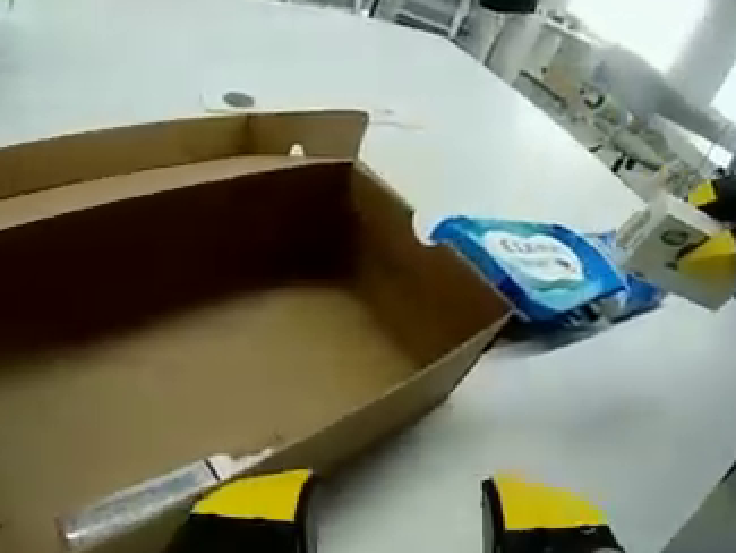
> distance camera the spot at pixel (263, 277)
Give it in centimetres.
33.5
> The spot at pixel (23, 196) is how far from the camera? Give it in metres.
0.295
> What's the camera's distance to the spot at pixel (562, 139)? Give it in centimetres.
85.3
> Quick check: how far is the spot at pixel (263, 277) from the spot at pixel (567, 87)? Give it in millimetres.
4427
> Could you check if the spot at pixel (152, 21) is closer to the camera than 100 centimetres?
Yep
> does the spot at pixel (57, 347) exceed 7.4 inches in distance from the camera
Yep
